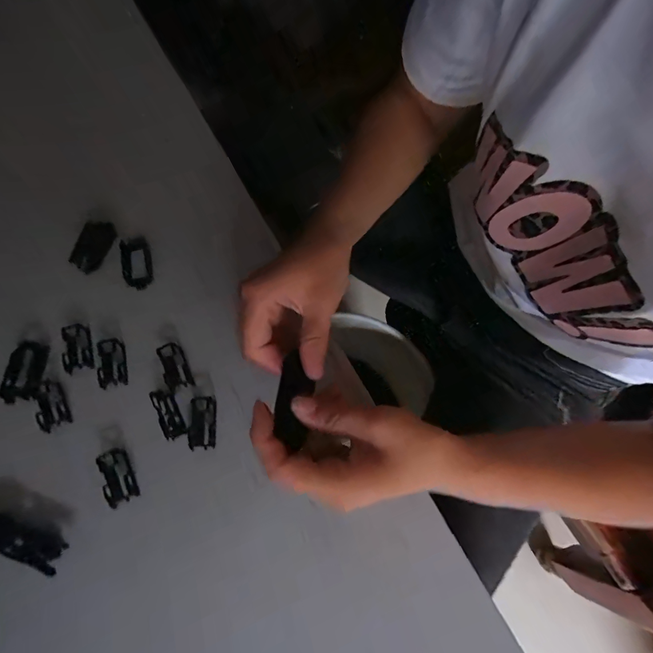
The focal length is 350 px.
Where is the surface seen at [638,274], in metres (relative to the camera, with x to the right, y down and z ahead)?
(0.177, -0.029, 0.200)

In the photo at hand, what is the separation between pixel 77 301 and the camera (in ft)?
1.02

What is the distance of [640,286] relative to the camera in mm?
199

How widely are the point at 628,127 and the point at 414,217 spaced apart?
256 millimetres

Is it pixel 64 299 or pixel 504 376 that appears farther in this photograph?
pixel 504 376

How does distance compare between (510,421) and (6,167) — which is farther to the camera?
(510,421)

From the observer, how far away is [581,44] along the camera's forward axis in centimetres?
18.2

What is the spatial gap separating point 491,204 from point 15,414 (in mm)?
403

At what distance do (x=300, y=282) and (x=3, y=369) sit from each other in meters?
0.26

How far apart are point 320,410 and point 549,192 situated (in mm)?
204

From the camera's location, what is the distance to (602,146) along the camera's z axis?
0.20m

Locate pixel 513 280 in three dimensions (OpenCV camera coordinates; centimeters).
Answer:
(15.2, -3.8, 28.8)

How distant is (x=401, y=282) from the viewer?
1.595 ft

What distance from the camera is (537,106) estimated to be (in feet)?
0.69

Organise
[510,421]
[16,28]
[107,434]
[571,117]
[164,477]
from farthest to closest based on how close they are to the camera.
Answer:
[510,421] > [164,477] > [107,434] > [571,117] > [16,28]

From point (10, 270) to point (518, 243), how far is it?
404 mm

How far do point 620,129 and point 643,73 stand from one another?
2.5cm

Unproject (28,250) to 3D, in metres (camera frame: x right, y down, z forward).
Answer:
(-0.241, -0.062, 0.287)

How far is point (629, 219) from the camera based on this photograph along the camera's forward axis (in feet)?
0.66

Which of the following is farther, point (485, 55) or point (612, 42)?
point (485, 55)

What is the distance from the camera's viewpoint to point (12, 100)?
0.20m

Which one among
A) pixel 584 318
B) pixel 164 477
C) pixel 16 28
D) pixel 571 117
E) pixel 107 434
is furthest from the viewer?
pixel 164 477

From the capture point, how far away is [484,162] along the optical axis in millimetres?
262
